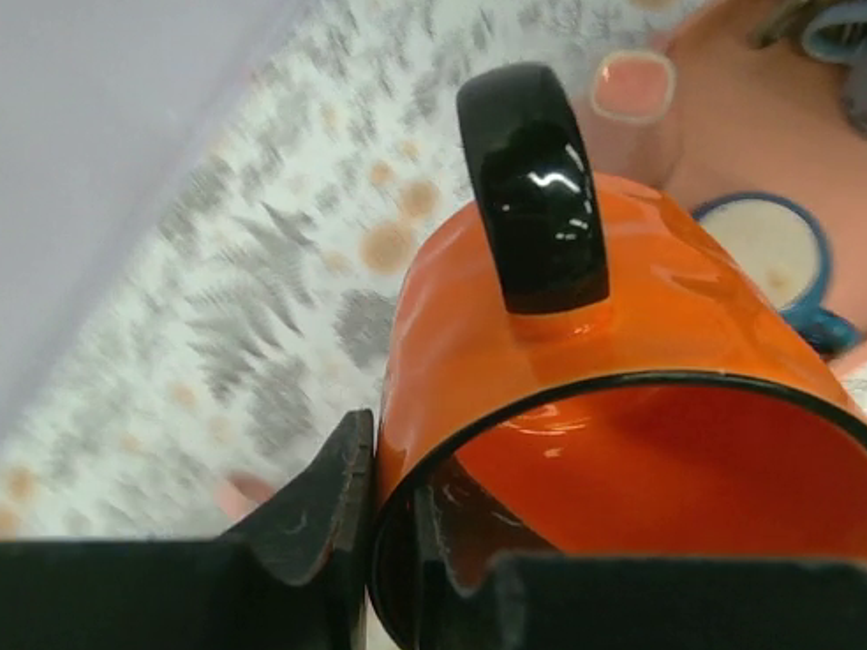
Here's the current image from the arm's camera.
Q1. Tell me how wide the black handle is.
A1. Roughly 1.5 cm

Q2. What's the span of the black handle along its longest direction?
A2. Roughly 3.6 cm

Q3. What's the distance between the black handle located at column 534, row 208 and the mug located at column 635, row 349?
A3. Roughly 2.5 cm

